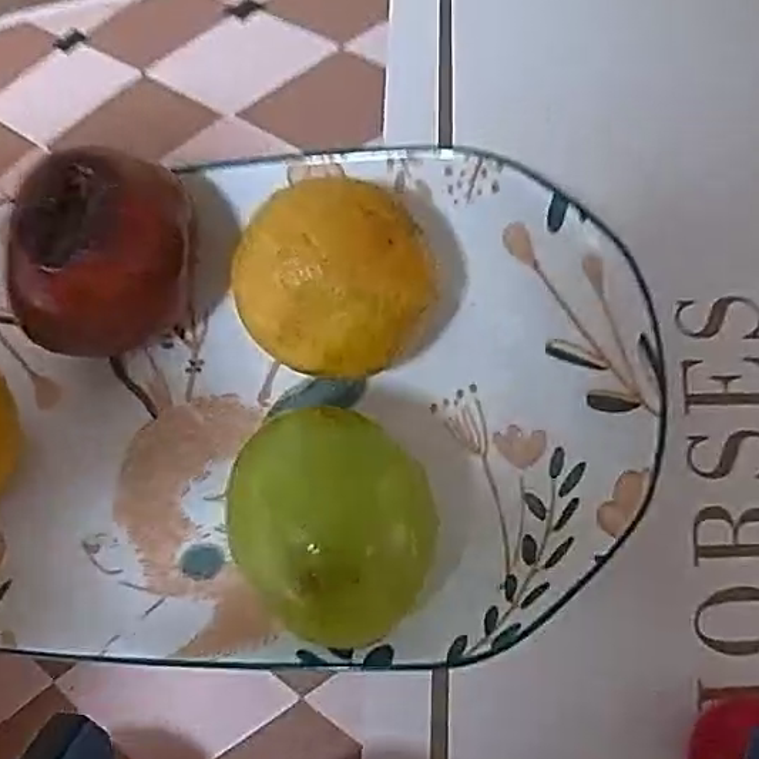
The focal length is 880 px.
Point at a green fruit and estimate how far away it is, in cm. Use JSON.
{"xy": [332, 524], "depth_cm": 20.7}
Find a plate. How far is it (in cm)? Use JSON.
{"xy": [530, 396], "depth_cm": 25.8}
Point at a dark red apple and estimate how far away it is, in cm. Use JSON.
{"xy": [103, 228], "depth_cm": 22.5}
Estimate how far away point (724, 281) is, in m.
0.271
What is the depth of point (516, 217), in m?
0.260
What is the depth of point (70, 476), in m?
0.271
